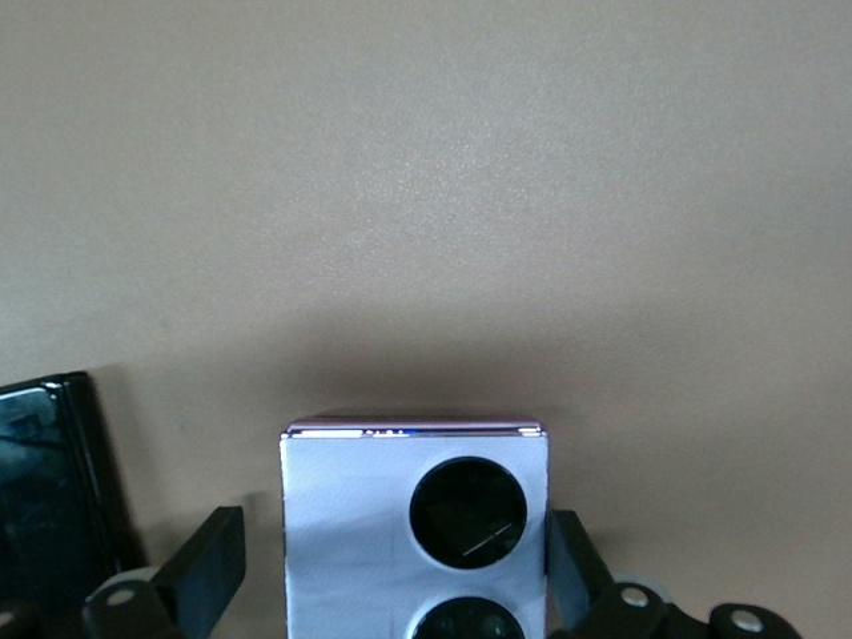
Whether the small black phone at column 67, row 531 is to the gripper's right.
nope
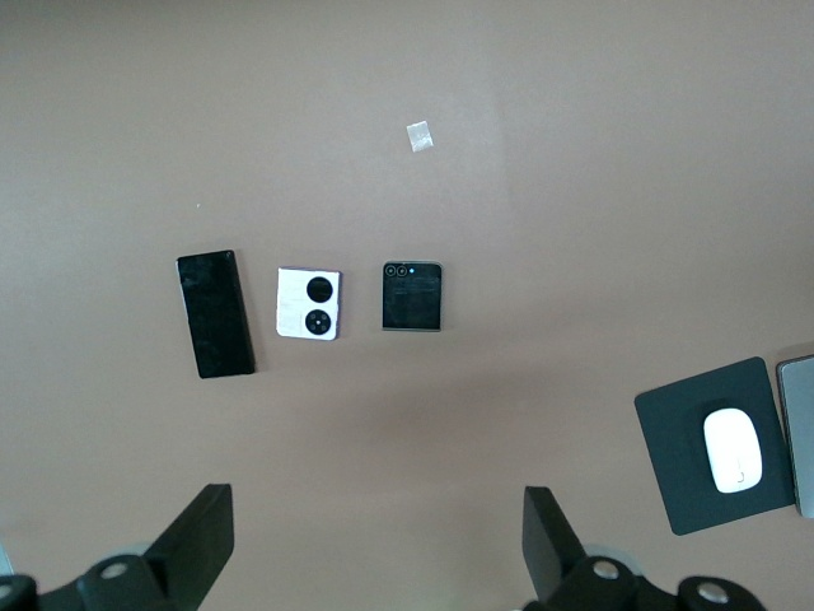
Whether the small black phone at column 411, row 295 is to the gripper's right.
yep
